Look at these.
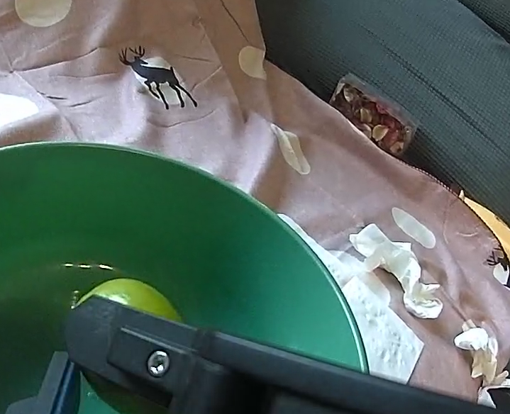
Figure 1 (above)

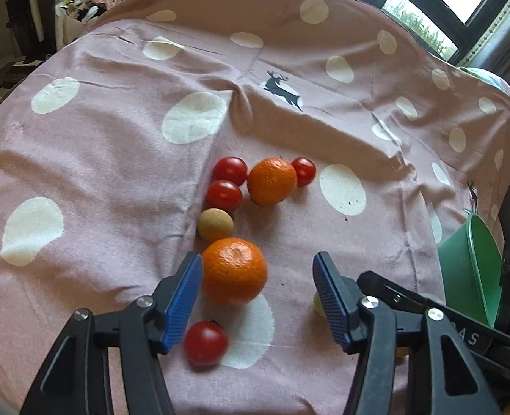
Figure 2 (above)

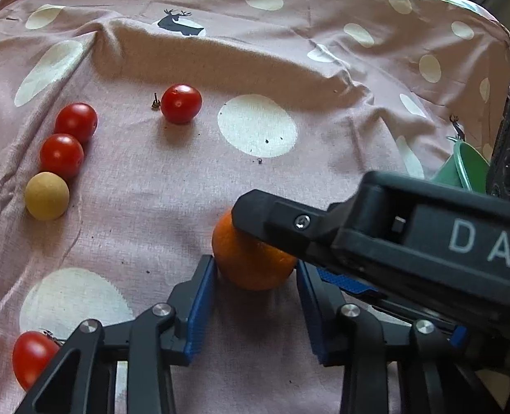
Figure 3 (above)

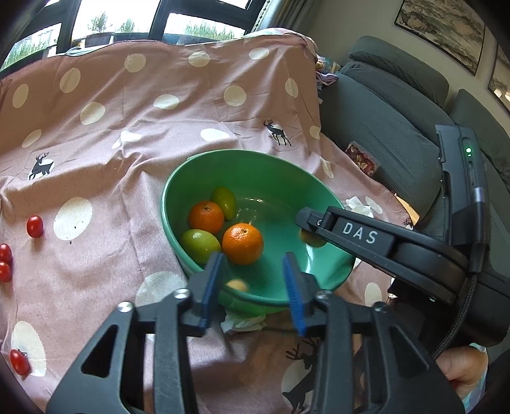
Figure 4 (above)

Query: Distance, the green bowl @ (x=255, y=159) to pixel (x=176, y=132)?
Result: about 0.223 meters
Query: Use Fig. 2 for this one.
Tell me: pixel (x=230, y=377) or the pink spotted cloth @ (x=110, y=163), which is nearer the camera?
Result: pixel (x=230, y=377)
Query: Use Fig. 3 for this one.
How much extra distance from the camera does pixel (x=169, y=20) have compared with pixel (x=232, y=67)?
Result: about 0.037 meters
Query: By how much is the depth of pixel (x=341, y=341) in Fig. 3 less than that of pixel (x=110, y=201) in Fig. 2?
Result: 0.089 meters
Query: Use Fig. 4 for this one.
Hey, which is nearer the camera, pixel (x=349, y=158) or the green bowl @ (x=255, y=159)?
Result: the green bowl @ (x=255, y=159)
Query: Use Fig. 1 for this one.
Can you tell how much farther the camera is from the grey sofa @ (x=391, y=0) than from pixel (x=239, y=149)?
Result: about 0.193 meters
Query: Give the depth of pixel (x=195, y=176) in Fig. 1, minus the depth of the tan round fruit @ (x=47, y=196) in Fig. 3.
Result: 0.118 meters
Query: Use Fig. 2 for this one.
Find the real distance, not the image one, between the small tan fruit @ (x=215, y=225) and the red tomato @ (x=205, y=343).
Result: about 0.079 meters
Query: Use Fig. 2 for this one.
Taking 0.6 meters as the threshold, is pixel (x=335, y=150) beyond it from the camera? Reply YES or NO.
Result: NO
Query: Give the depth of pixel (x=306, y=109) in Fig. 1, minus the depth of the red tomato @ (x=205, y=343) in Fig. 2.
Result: 0.471 meters
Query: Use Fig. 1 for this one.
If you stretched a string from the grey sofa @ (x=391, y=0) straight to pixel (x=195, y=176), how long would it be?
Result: about 0.605 meters
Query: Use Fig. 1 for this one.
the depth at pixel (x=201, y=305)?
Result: about 0.229 meters
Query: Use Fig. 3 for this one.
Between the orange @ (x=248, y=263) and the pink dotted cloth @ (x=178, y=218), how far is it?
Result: about 0.054 meters
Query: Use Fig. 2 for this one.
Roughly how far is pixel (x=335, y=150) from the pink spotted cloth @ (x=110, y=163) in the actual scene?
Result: about 0.246 meters
